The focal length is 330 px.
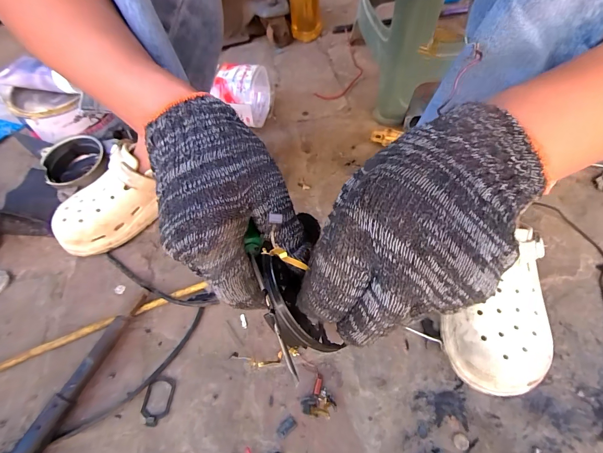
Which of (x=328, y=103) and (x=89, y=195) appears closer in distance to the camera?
(x=89, y=195)

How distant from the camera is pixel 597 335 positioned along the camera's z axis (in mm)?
371

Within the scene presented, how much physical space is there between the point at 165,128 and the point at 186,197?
0.154ft

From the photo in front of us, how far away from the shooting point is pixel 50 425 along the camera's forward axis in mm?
335

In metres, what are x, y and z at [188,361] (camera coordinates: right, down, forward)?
(-0.133, 0.159, 0.385)

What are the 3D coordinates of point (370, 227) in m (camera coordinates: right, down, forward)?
(0.028, 0.001, 0.131)

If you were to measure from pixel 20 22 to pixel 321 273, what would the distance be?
0.929 ft

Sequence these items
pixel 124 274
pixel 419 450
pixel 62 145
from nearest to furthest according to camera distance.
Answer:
pixel 419 450 < pixel 124 274 < pixel 62 145

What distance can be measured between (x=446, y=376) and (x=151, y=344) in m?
0.348

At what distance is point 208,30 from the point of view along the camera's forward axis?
1.023 ft

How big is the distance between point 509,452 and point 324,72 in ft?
2.202

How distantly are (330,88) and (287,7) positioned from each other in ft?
0.708

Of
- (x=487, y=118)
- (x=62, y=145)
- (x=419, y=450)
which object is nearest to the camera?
(x=487, y=118)

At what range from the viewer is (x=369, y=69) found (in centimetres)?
68.2

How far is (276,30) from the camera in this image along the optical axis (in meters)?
0.712

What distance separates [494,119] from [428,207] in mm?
66

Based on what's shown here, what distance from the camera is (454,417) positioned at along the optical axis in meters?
0.335

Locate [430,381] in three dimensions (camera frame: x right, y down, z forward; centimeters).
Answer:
(14.1, 16.8, 35.6)

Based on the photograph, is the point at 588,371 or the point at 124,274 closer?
the point at 588,371

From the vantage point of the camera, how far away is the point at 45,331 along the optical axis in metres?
0.413

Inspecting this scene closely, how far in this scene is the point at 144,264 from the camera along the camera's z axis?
0.458 metres

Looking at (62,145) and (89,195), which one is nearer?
(89,195)

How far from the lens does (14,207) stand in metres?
0.526
